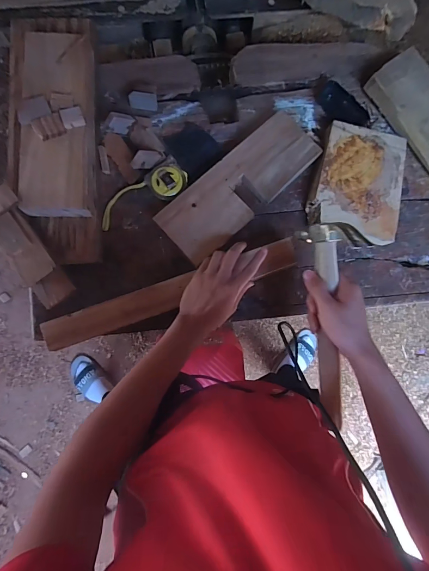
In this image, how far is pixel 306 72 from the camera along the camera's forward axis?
677 mm

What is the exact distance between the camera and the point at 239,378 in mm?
1001

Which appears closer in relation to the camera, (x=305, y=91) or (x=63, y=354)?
(x=305, y=91)

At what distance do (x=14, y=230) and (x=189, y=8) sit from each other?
70.8 cm

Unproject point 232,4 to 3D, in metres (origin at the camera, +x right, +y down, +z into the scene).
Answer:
(0.045, -0.708, 0.807)

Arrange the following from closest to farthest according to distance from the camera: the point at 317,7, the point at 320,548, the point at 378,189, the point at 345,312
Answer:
the point at 320,548
the point at 345,312
the point at 378,189
the point at 317,7

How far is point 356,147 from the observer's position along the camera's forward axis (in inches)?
24.10

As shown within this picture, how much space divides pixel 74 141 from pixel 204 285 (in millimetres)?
316

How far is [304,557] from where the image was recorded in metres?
0.218

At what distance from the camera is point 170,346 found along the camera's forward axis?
0.480 meters

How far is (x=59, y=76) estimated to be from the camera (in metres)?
0.534

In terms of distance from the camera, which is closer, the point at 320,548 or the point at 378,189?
the point at 320,548

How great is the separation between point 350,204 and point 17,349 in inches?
53.80

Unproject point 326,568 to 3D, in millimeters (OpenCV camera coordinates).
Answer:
(73, 183, 208)

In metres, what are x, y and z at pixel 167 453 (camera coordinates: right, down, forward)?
(-0.054, 0.194, 0.371)

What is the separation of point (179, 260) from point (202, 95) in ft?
1.130

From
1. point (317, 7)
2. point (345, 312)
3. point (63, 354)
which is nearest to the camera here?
point (345, 312)

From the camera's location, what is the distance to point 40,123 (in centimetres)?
50.8

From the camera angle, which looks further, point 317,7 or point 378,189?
point 317,7

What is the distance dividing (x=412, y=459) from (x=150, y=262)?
1.607 ft

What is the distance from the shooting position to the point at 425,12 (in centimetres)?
171.5

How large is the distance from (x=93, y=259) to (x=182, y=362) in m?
0.235

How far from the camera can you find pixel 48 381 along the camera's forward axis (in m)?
1.345
